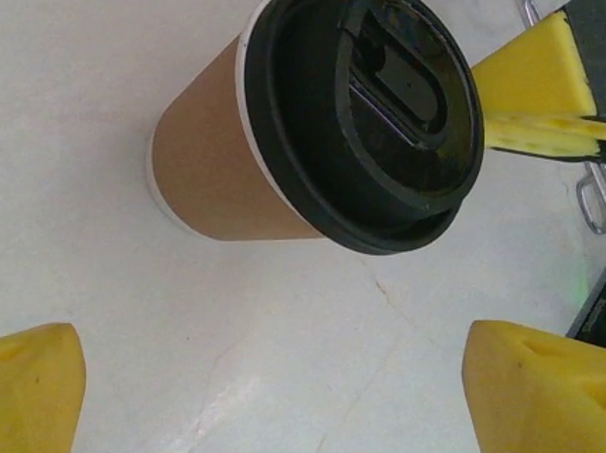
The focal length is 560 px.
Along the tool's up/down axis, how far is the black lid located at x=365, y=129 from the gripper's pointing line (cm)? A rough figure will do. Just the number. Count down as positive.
-1
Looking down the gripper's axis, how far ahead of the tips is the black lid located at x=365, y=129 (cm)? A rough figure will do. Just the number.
7
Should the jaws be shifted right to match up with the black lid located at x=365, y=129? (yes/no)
Yes.
